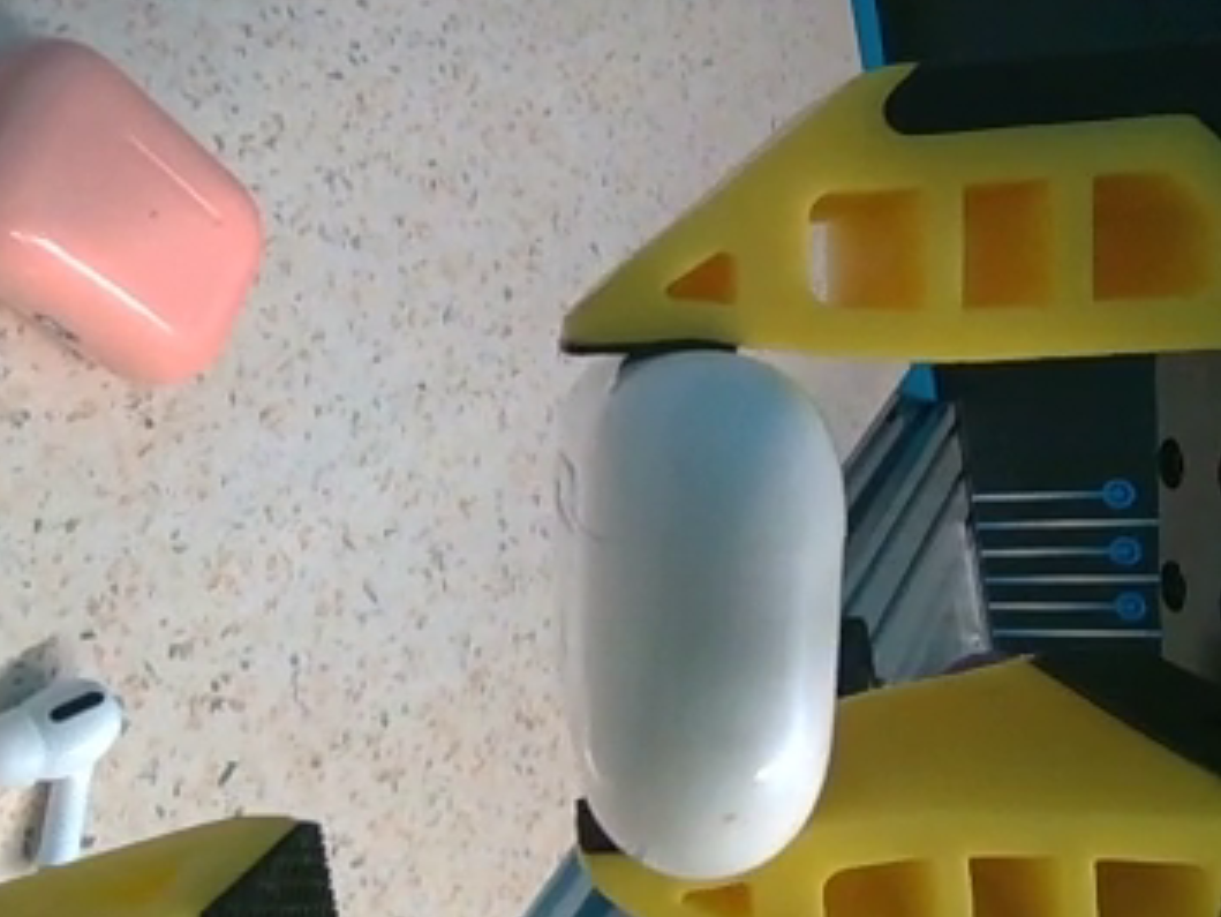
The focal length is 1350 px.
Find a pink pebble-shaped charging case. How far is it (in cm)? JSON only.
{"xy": [70, 198], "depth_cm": 21.7}
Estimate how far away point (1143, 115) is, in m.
0.112
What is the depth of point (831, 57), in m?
0.613
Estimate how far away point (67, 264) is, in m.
0.217
